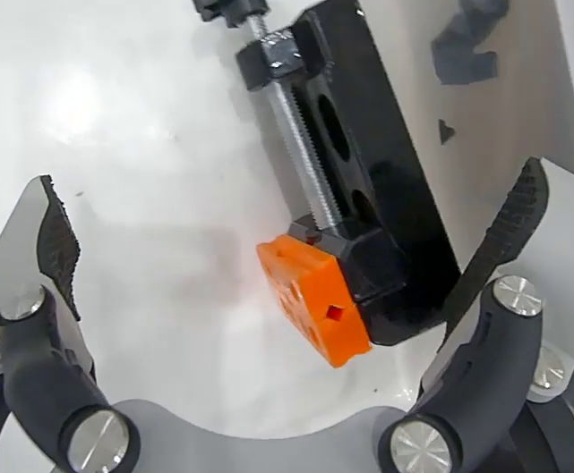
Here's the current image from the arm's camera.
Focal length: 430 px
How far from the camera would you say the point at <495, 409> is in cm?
7.1

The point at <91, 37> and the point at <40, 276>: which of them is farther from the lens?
point at <91, 37>

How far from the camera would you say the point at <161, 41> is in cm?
15.9

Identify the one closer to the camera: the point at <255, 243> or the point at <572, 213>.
point at <572, 213>

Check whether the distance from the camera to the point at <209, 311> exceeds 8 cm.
yes

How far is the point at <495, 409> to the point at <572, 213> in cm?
4.2

